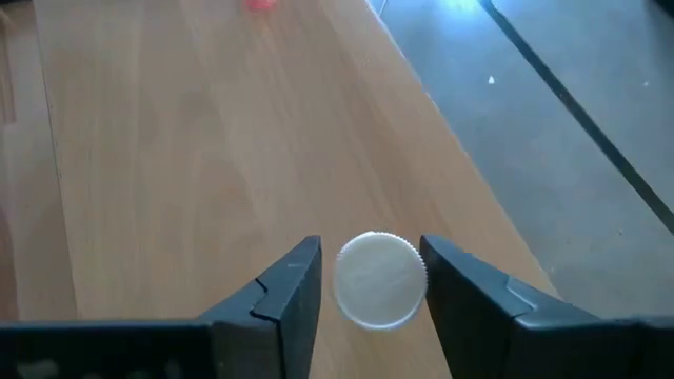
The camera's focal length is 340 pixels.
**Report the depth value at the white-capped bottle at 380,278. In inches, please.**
4

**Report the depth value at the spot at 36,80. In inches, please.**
14

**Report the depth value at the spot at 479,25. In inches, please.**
67

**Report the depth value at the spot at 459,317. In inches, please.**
3

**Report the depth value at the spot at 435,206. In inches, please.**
7

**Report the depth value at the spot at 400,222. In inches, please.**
7

